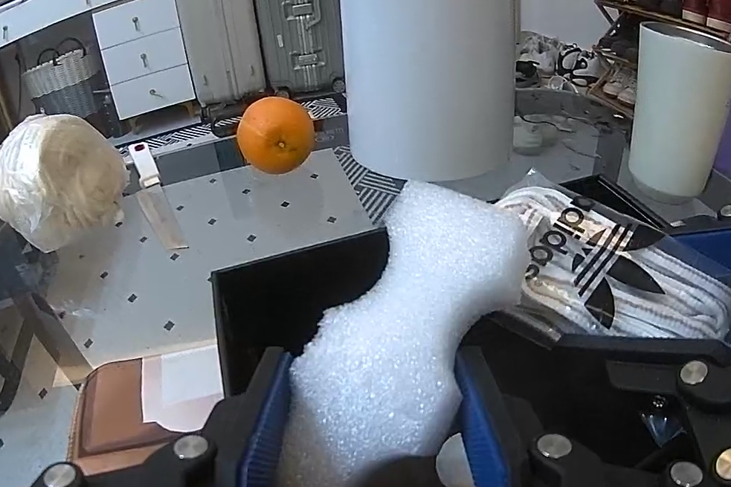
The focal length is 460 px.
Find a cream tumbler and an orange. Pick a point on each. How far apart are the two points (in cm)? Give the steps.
Cream tumbler: pixel (682, 111), depth ≈ 25.7 cm
Orange: pixel (275, 136), depth ≈ 33.8 cm
Difference across the image ≈ 29.1 cm
Depth difference = 33.8 - 25.7 = 8.1 cm
Straight-line distance = sqrt(difference across the image^2 + depth difference^2) = sqrt(29.1^2 + 8.1^2) = 30.2 cm
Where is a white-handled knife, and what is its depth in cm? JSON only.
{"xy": [157, 201], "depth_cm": 35.3}
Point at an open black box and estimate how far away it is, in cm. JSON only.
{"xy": [295, 297], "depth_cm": 16.3}
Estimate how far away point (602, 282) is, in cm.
12.7
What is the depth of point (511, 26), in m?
0.315
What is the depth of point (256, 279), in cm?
15.7
